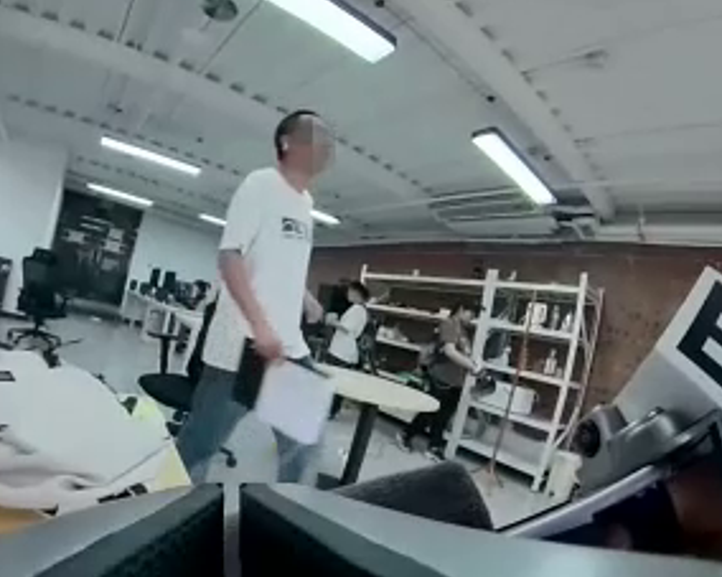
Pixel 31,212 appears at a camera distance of 3.96 meters.
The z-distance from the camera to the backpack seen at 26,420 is 0.38 meters.
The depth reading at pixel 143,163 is 4.61 meters.
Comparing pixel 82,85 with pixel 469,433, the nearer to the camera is pixel 82,85.
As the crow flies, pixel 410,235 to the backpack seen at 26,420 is 5.49 meters.
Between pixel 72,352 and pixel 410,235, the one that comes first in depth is pixel 72,352.
